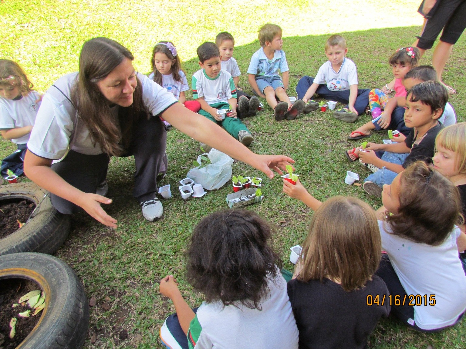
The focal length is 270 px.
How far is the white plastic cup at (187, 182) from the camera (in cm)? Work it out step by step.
Edge pixels: (179, 180), (193, 185)
Actual size ≈ 16.1 cm
Size in the image = √((193 − 179)² + (185 − 180)²) = 15 px
Depth = focal length × actual size / size in the image = 270 × 16.1 / 15 = 289.8 cm
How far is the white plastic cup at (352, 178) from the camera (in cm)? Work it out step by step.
Edge pixels: (346, 175), (358, 179)
Actual size ≈ 14.3 cm
Size in the image = √((358 − 346)² + (179 − 175)²) = 13 px
Depth = focal length × actual size / size in the image = 270 × 14.3 / 13 = 297.0 cm
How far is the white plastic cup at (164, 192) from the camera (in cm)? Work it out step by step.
Edge pixels: (165, 185), (165, 198)
Actual size ≈ 15.1 cm
Size in the image = 198 − 185 = 13 px
Depth = focal length × actual size / size in the image = 270 × 15.1 / 13 = 313.6 cm
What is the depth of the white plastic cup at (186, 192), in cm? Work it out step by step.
Edge pixels: (183, 184), (188, 198)
Actual size ≈ 15.7 cm
Size in the image = √((188 − 183)² + (198 − 184)²) = 15 px
Depth = focal length × actual size / size in the image = 270 × 15.7 / 15 = 282.6 cm
